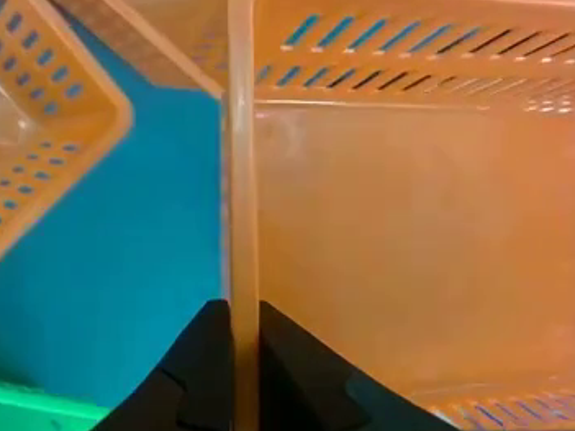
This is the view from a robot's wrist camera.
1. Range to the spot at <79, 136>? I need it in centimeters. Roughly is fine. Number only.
18
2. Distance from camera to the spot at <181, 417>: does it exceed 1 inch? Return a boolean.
True
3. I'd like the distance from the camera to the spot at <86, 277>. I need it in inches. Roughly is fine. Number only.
9
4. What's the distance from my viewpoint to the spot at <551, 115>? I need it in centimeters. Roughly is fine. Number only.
19
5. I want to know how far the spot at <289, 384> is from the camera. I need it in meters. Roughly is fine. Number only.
0.07
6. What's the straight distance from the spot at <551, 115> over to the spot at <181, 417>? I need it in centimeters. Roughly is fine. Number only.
18
